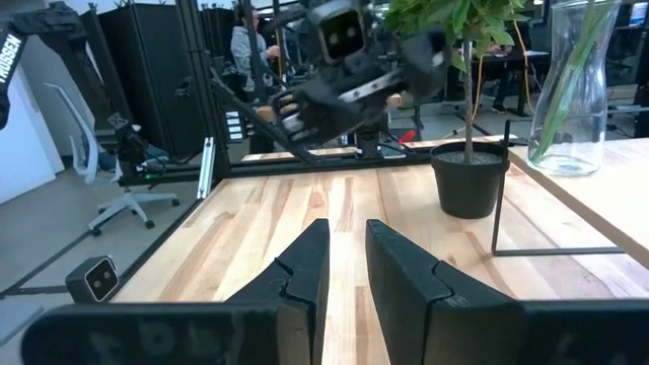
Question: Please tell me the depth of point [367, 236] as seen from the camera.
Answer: around 10.1 centimeters

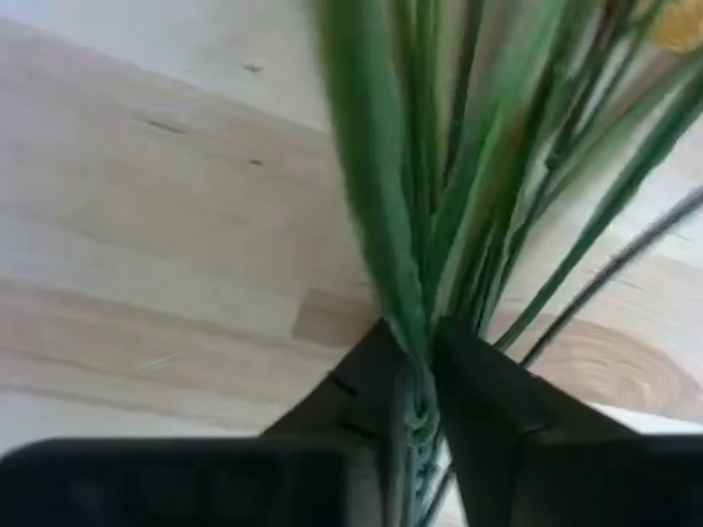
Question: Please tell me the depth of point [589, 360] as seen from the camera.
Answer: around 11.2 centimeters

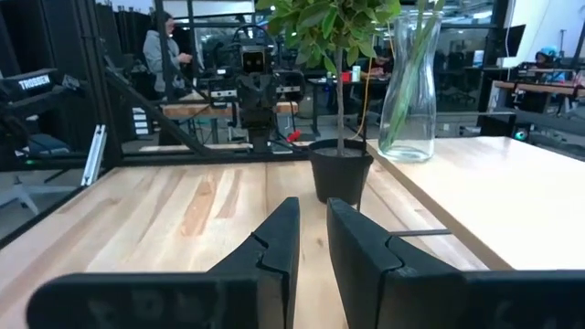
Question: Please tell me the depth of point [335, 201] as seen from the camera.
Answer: around 10.1 centimeters

